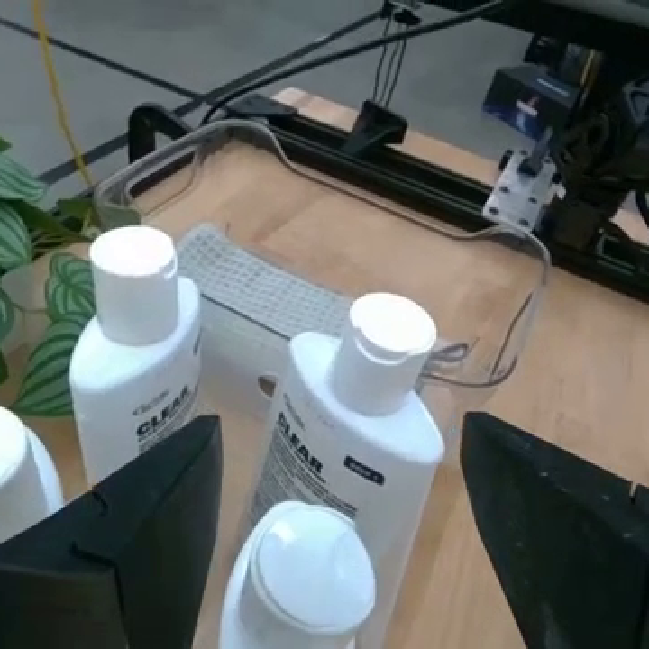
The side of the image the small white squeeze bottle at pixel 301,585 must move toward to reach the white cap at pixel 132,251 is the left.
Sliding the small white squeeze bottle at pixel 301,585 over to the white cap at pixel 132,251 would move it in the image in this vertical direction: up.
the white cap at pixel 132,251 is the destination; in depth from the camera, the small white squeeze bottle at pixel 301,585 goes farther
